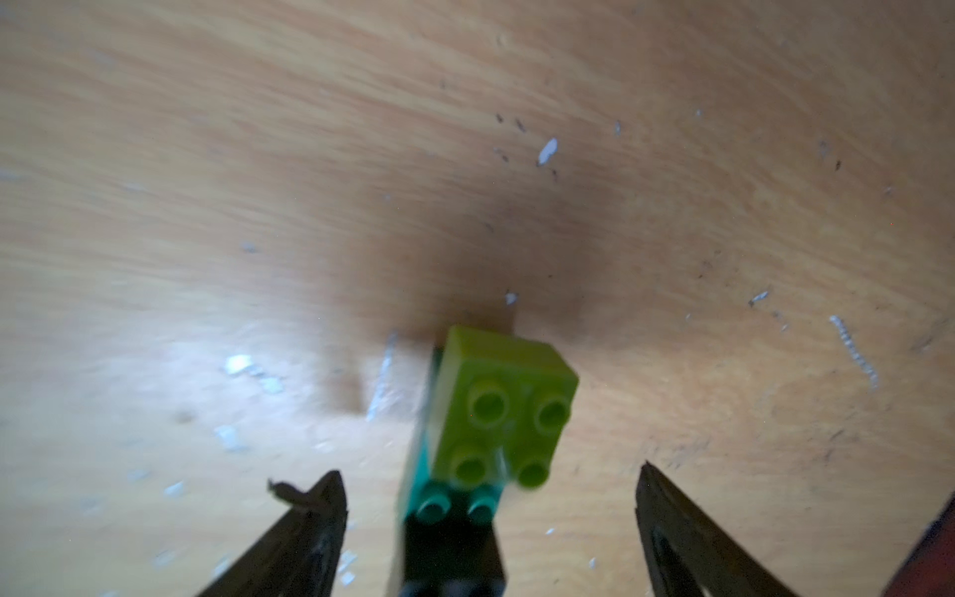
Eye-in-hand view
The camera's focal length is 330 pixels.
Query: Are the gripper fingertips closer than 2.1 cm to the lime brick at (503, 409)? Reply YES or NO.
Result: NO
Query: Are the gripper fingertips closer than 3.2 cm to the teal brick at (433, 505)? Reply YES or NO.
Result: YES
